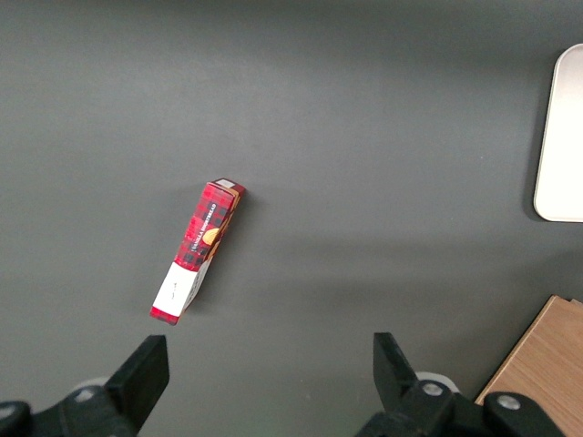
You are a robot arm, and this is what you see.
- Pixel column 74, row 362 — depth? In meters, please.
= 0.611
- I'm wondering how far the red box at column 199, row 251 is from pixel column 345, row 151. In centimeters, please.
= 26.7
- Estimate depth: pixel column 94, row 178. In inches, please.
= 21.8
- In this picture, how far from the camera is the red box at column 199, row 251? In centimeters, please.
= 48.4
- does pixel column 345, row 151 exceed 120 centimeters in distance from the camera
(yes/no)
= no
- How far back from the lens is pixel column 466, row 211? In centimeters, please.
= 57.2
